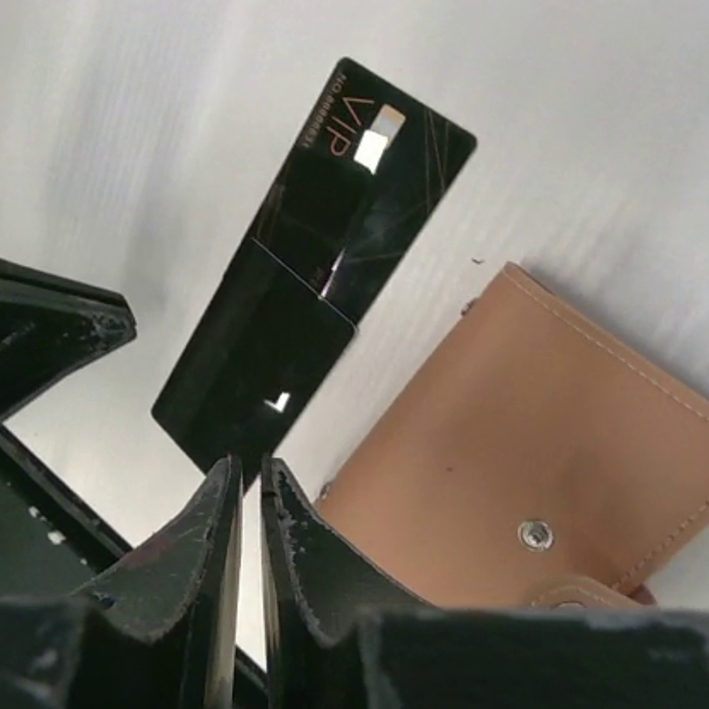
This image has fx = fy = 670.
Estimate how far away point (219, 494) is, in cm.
11.6
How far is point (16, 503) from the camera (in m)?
0.327
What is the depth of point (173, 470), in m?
0.267
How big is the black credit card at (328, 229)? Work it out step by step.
True size ≈ 14.8 cm
Opposite edges: (188, 454), (411, 98)
Size in pixels = √((411 − 188)² + (454 − 98)²) = 420 px
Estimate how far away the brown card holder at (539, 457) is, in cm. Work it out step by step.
True size ≈ 7.7 cm
Opposite edges: (413, 377), (655, 569)
Size in pixels = √((655 − 413)² + (569 − 377)²) = 309 px
Distance = focal length × true size ÷ size in pixels = 670 × 7.7 ÷ 309 = 16.7 cm
